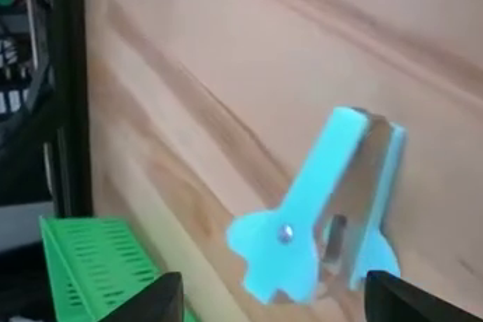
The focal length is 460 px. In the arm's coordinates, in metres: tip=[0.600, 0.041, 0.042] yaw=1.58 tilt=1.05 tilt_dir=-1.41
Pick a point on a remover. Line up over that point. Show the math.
Remover: at (321, 210)
Going straight down, the gripper lands at: (308, 287)
Error right in the picture ≈ -0.007 m, after correcting for the viewing angle (in raw pixels, the point is right of the landing spot)
Error up in the picture ≈ 0.015 m
Picture right, in the arm's axes = (cos(yaw), sin(yaw)) = (cos(1.58), sin(1.58)) = (-0.009, 1.000)
Picture up, in the arm's axes = (-sin(yaw), cos(yaw)) = (-1.000, -0.009)
Move = error right × picture right + error up × picture up = -0.007 × (-0.009, 1.000) + 0.015 × (-1.000, -0.009) = (-0.015, -0.007) m
Goal = tip + move = (0.600, 0.041) + (-0.015, -0.007) = (0.585, 0.034) m
Length of the move = √((-0.015)² + (-0.007)²) = 0.017 m
Lined up to begin with (within 0.02 m)? 0.017 < 0.02, so yes
